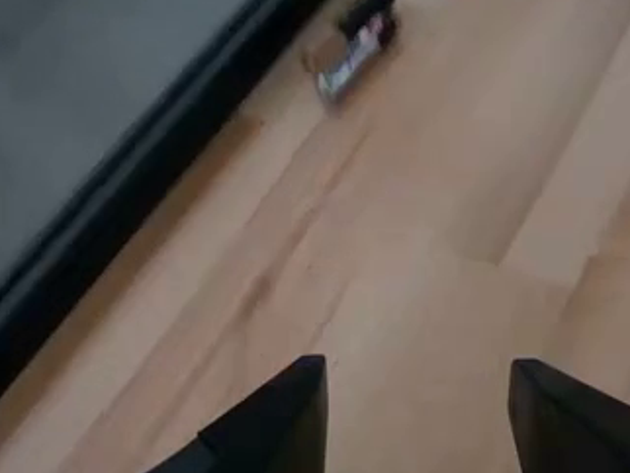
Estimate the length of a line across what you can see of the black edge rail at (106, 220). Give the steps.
Actual span ≈ 2.3 cm
Endpoints: (77, 194), (127, 238)
Span in pixels = √((127 − 77)² + (238 − 194)²) = 67 px
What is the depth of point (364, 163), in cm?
22.4
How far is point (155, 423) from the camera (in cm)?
19.3
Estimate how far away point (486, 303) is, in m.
0.181
